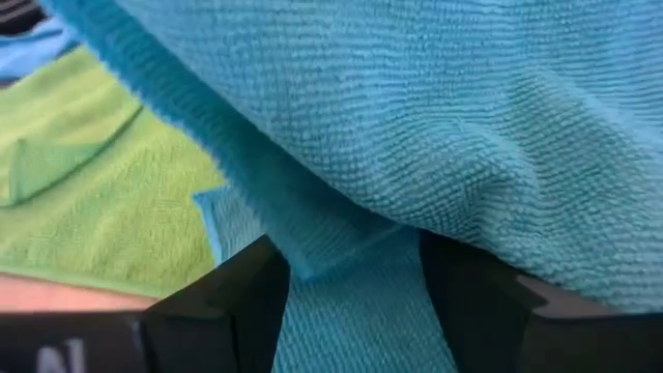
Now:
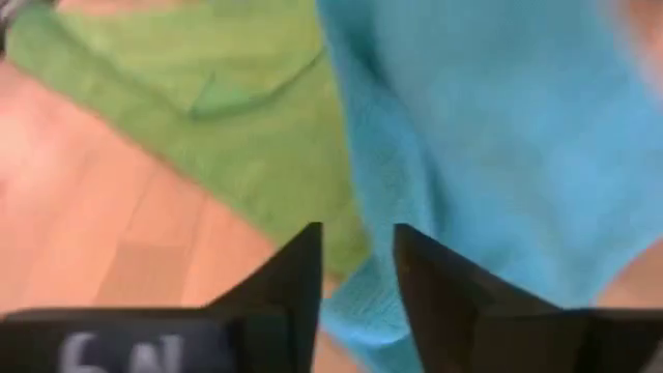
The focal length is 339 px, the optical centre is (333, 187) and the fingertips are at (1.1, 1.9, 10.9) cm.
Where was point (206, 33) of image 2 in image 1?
[25, 111]
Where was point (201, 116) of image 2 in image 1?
[26, 198]
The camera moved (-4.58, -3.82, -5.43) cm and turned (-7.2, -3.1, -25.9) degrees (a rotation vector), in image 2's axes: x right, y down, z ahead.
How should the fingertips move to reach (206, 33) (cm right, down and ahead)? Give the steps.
In image 1: (25, 111)
Lens distortion: small
Without the rotation = (25, 111) rotated by (7.2, 3.1, 25.9) degrees = (113, -57)
Disparity in x = 113 − 206 = -93 px
Pixels from centre = 113 − 333 = -220 px
Depth = (focal length × move right − pixels from centre × move ahead) ÷ disparity = (339 × (-4.58) − (-220) × (-5.43)) ÷ (-93) = (-1552.62 − 1194.6) ÷ (-93) = -2747.22 ÷ (-93) = 29.5 cm
Right of the camera ≈ -11.2 cm
Down from the camera ≈ -13.6 cm
Offset = (right, down, depth) − fingertips = (-11.2, -13.6, 29.5) − (1.1, 1.9, 10.9) = (-12.3, -15.5, 18.6) cm
Between the fingers? no
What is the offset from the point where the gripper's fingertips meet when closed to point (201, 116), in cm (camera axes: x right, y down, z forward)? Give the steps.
In image 1: (26, 198)
Lens distortion: small
Without the rotation = (26, 198) rotated by (7.2, 3.1, 25.9) degrees = (84, 28)
Disparity in x = 84 − 201 = -117 px
Pixels from centre = 84 − 333 = -249 px
Depth = (focal length × move right − pixels from centre × move ahead) ÷ disparity = (339 × (-4.58) − (-249) × (-5.43)) ÷ (-117) = (-1552.62 − 1352.07) ÷ (-117) = -2904.69 ÷ (-117) = 24.8 cm
Right of the camera = (x − centre x) × depth ÷ focal length = (201 − 333) × 24.8 ÷ 339 = -9.7 cm
Down from the camera = (y − centre y) × depth ÷ focal length = (116 − 187) × 24.8 ÷ 339 = -5.2 cm
Offset = (right, down, depth) − fingertips = (-9.7, -5.2, 24.8) − (1.1, 1.9, 10.9) = (-10.8, -7.1, 13.9) cm
Between the fingers? no
